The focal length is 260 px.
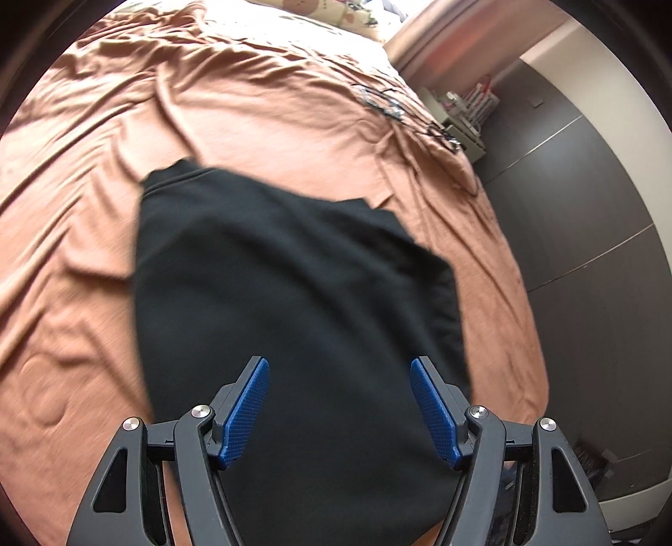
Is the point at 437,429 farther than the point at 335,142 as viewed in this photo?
No

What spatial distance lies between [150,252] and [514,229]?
5.186ft

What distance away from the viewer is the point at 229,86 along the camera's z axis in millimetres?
272

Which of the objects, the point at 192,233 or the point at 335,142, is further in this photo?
the point at 335,142

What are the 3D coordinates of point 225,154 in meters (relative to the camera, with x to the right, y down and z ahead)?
(-0.118, -0.144, 0.228)

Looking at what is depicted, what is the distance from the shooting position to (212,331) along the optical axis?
15.2 cm

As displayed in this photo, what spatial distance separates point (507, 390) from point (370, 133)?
49.2cm

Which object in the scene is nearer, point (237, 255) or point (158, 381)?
point (158, 381)

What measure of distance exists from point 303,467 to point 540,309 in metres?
1.458

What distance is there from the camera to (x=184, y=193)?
170mm

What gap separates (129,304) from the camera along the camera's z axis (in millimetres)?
138

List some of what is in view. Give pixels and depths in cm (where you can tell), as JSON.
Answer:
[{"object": "brown bedspread", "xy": [105, 190]}, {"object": "bedside stand", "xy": [465, 121], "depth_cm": 109.9}]

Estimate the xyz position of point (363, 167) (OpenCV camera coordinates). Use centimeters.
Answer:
(3.7, -17.4, 33.4)

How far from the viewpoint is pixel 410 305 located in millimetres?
252

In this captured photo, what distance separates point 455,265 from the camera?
361mm

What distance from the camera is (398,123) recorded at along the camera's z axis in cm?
41.9

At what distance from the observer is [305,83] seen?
1.162 feet

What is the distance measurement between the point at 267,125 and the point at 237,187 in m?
0.148
